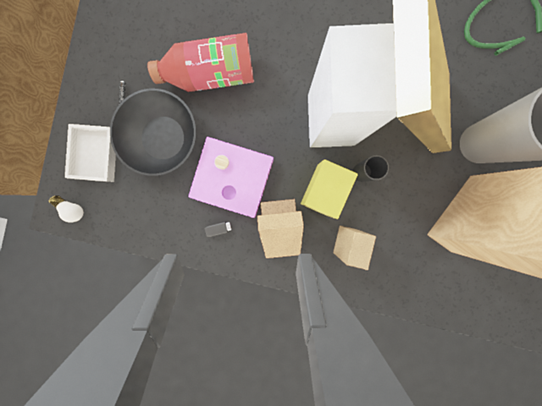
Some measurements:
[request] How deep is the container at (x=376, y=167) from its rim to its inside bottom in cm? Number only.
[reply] 5.3
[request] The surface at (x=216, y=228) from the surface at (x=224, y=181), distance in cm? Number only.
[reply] 7.8
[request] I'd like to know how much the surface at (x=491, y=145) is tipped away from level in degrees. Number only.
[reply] 83
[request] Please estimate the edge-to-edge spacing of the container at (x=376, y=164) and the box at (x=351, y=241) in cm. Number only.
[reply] 7.6
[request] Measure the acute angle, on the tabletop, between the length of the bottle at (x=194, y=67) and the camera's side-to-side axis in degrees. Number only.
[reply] 8
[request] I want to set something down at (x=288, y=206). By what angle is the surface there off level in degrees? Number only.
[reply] 0
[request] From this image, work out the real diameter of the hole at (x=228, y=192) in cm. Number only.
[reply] 2.3
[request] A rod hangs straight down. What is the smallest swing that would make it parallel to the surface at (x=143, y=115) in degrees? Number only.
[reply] 52
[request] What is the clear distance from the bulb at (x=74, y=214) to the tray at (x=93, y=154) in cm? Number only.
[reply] 3.2
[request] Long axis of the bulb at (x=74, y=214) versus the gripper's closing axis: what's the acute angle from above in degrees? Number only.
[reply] 38
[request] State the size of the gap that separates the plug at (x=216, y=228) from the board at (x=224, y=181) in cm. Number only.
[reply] 2.1
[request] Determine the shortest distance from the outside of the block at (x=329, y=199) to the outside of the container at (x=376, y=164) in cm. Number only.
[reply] 0.9
